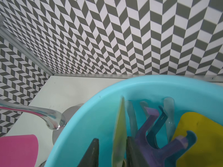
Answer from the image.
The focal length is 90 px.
Query: Which way should the end effector shift to line up with the blue bucket @ column 89, row 115, left or right?
[a] left
[b] right
Result: [a] left
